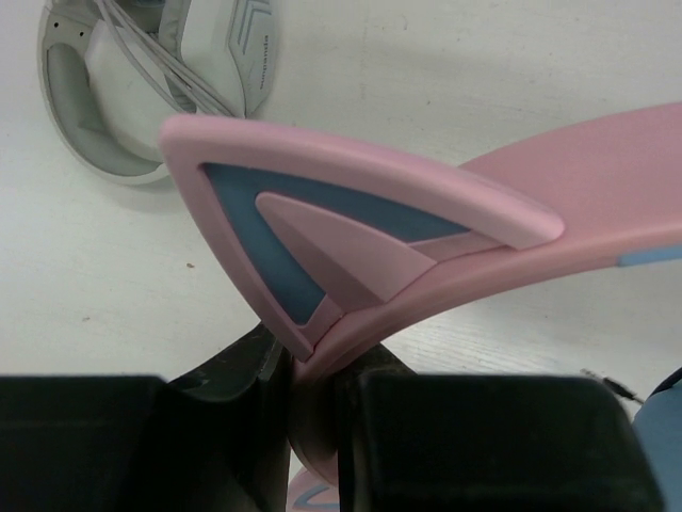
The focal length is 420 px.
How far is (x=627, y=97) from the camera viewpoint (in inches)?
12.60

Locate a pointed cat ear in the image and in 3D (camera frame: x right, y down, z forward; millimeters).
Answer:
(321, 213), at (-2, -8, 69)

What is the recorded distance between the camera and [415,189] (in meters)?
0.06

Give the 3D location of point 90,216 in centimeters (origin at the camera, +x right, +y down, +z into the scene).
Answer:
(-22.5, -4.1, 38.5)

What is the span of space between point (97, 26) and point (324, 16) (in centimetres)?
19.2

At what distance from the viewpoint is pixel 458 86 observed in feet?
1.10

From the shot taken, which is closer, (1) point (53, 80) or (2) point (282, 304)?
(2) point (282, 304)

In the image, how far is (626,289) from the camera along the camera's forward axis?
33.3 cm

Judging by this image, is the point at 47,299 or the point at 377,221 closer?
the point at 377,221

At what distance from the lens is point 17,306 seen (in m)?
0.40

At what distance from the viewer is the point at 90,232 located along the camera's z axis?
0.39 metres

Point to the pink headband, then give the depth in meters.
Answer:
[310,396], 0.096 meters

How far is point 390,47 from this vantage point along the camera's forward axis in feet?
1.11

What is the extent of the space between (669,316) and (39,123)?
569 millimetres

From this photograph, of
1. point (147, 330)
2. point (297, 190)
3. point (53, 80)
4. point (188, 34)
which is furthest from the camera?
point (147, 330)

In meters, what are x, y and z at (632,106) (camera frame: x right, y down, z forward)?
(0.232, -0.119, 0.320)

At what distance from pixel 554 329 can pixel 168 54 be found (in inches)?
13.94

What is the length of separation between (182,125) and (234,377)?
0.149 ft

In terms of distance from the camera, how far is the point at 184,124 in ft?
0.20
